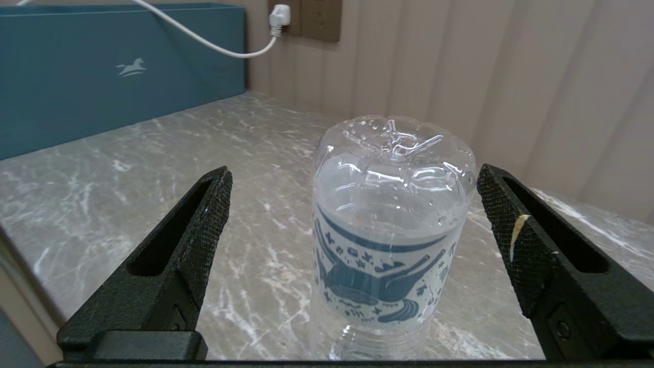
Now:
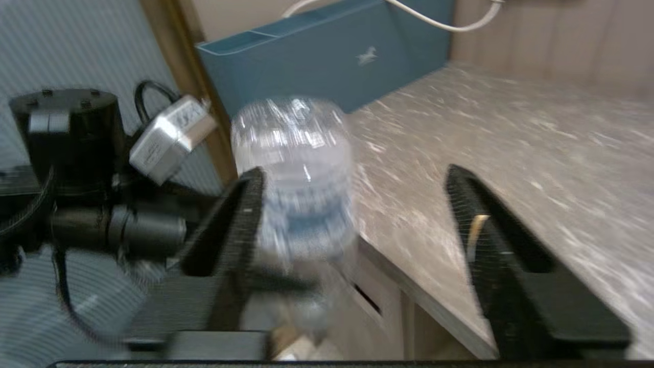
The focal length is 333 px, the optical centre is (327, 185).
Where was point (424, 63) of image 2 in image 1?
[215, 87]
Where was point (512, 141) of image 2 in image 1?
[265, 164]
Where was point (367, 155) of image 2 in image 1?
[105, 173]
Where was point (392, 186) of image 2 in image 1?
[112, 208]
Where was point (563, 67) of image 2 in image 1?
[332, 102]
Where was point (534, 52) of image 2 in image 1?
[310, 86]
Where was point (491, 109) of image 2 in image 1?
[263, 134]
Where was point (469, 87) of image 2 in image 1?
[254, 114]
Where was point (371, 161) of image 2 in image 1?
[105, 181]
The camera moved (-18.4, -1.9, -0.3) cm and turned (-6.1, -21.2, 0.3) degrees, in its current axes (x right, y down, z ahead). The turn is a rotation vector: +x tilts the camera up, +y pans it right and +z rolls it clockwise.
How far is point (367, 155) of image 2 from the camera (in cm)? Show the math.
Match in image 1: (105, 173)
Lens distortion: small
Corrected for the turn = (105, 173) rotated by (6.1, 21.2, -0.3) degrees = (252, 142)
Disparity in x = 252 - 367 = -115 px
Pixels from centre = 252 - 327 = -75 px
Depth = (focal length * move right - pixels from centre * move ahead) / disparity = (333 * (-18.4) - (-75) * (-0.3)) / (-115) = (-6127.2 - 22.5) / (-115) = -6149.7 / (-115) = 53.5 cm
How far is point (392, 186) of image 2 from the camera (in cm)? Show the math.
Match in image 1: (112, 208)
Lens distortion: small
Corrected for the turn = (112, 208) rotated by (6.1, 21.2, -0.3) degrees = (259, 172)
Disparity in x = 259 - 392 = -133 px
Pixels from centre = 259 - 327 = -68 px
Depth = (focal length * move right - pixels from centre * move ahead) / disparity = (333 * (-18.4) - (-68) * (-0.3)) / (-133) = (-6127.2 - 20.4) / (-133) = -6147.6 / (-133) = 46.2 cm
